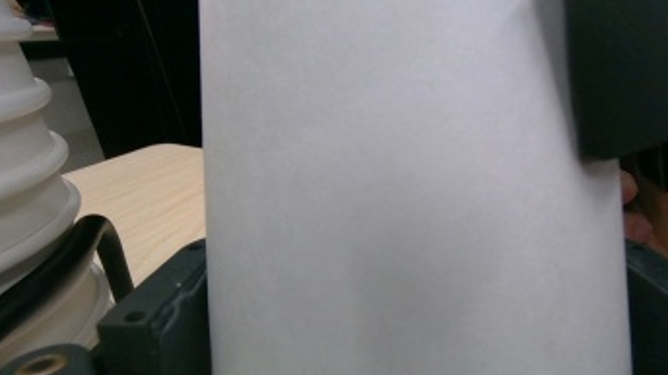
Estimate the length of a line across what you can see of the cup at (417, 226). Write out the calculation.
Actual span: about 6.1 cm
Edges: (209, 232), (622, 221)
Span in pixels = sqrt((622 - 209)^2 + (232 - 221)^2) = 413 px
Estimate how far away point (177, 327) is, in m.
0.06
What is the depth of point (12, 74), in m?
0.08
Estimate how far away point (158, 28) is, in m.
1.30
